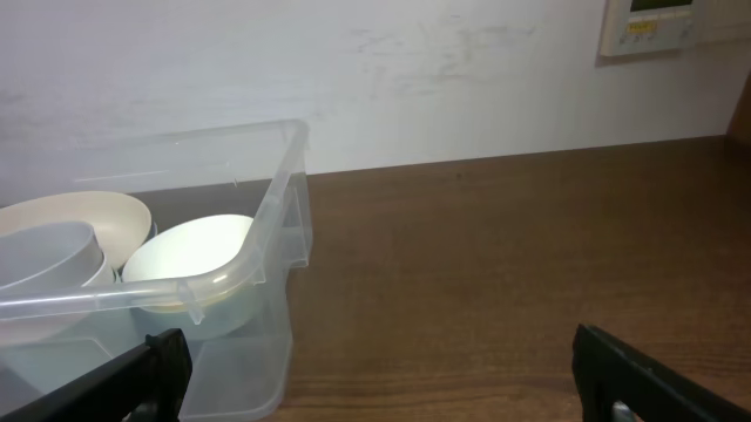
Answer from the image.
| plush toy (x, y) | plush toy not found |
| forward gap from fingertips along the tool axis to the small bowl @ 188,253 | 23.3 cm |
